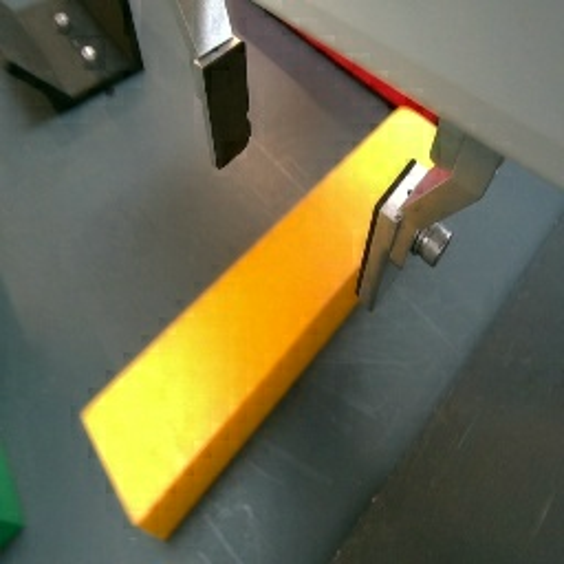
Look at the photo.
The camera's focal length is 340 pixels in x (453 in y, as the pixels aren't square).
range delta the spot at (327, 393) minus the spot at (243, 388) ... 3.7cm
the spot at (417, 406) camera distance ... 16.0cm
closer one (the spot at (53, 355), the spot at (38, 210)) ... The spot at (53, 355)
distance from camera to the spot at (331, 346) ... 17.2cm
the spot at (499, 243) depth from viewpoint ... 20.3cm
real distance the spot at (38, 210) to the spot at (331, 346) ... 18.5cm
distance from the spot at (53, 355) to the spot at (327, 393) ... 13.4cm
